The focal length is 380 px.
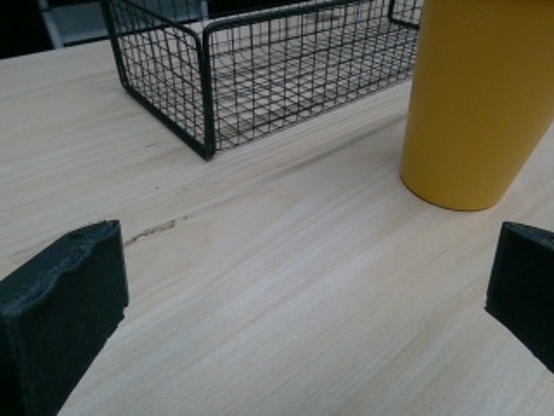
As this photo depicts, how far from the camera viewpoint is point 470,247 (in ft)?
0.606

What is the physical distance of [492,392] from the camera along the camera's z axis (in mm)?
131

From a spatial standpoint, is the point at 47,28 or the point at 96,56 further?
the point at 47,28

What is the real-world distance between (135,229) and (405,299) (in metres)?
0.136

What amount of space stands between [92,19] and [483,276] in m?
1.972

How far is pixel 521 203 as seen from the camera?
0.690 ft

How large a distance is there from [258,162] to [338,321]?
12.3cm

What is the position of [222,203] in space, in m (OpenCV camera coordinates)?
(-0.031, -0.002, 0.210)

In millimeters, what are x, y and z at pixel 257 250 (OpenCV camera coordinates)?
(-10, 21, 183)

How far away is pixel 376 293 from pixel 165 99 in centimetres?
23.0

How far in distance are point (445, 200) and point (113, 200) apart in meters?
0.185

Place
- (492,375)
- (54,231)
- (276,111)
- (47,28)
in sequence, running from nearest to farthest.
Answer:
1. (492,375)
2. (54,231)
3. (276,111)
4. (47,28)

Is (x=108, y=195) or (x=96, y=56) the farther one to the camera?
(x=96, y=56)

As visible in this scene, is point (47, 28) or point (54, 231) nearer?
point (54, 231)

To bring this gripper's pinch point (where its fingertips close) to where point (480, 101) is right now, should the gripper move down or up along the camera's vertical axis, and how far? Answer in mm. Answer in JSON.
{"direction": "up", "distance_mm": 53}

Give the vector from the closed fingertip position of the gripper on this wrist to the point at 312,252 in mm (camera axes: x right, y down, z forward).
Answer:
(8, 15, 70)

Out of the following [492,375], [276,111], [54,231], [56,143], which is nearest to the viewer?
[492,375]

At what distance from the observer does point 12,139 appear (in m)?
0.262

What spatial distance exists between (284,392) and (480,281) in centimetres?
10.1

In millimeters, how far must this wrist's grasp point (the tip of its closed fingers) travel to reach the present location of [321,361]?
58

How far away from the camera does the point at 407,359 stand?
0.460 feet

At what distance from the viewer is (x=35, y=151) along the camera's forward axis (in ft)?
0.823

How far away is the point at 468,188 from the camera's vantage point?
0.639 feet

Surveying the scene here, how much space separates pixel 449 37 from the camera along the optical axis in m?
0.159

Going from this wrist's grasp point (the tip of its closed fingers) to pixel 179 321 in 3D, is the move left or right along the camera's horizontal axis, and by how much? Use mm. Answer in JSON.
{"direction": "left", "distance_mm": 49}

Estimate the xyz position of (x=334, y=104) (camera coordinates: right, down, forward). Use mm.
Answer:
(47, -84, 306)

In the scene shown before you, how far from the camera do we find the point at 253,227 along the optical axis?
195 millimetres
